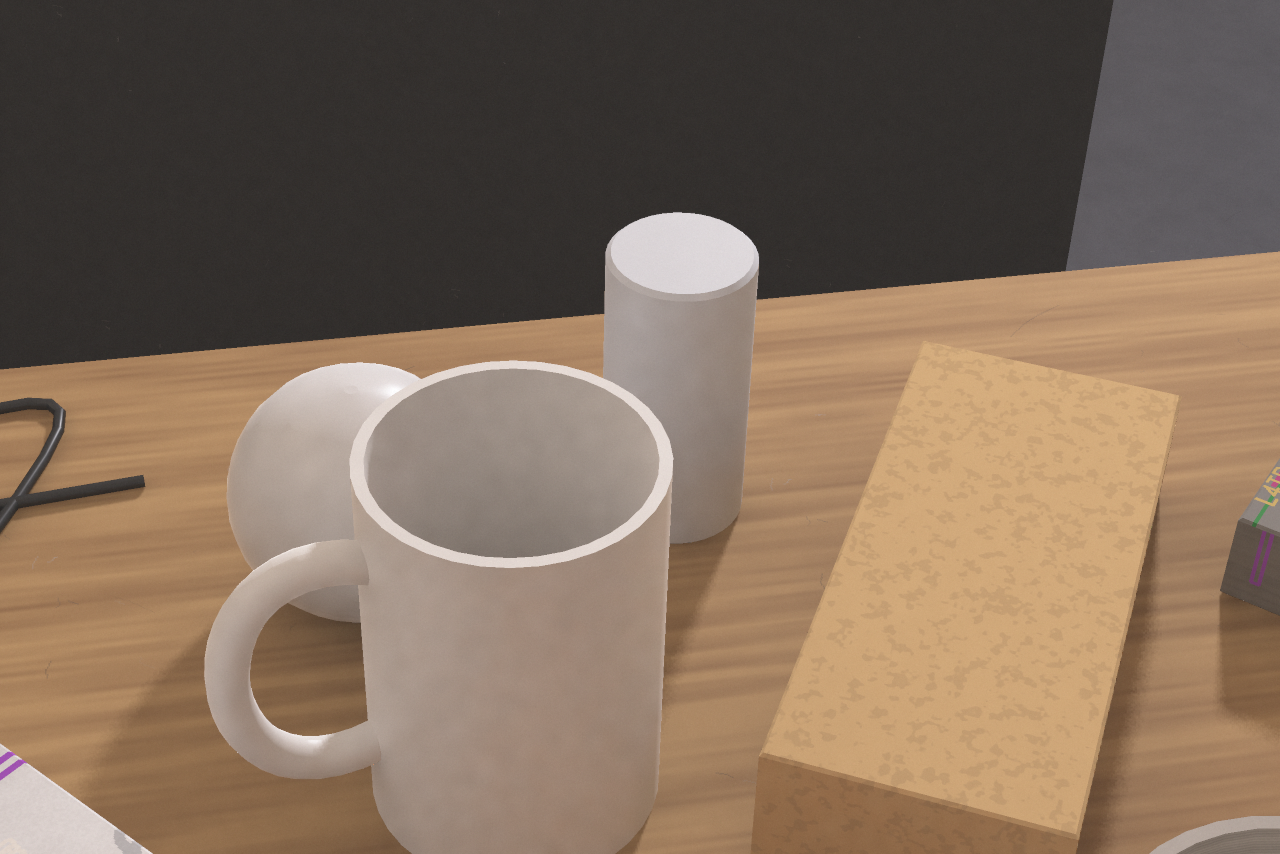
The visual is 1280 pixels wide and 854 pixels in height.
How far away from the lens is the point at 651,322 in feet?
1.856

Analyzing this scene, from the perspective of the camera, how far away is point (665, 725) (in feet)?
1.837

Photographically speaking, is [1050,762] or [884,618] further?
[884,618]

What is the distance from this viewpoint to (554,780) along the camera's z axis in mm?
499

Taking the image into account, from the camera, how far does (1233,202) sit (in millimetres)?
2103

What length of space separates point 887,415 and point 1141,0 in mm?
1869

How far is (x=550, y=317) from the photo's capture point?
1123 millimetres

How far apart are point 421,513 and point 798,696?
0.098 metres

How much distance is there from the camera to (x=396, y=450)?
504 millimetres

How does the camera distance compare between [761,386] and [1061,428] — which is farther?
[761,386]

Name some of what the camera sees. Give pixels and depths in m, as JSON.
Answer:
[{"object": "mug", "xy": [480, 645], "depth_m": 0.470}]

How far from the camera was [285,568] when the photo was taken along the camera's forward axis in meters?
0.474

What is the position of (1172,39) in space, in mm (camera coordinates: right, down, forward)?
(559, -407, 2345)

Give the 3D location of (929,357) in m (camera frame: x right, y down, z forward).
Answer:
(0.081, -0.019, 0.622)

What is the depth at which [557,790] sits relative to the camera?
501 millimetres

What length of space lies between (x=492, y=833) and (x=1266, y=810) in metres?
0.189

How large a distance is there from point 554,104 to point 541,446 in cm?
54.7

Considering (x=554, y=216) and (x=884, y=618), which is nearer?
(x=884, y=618)
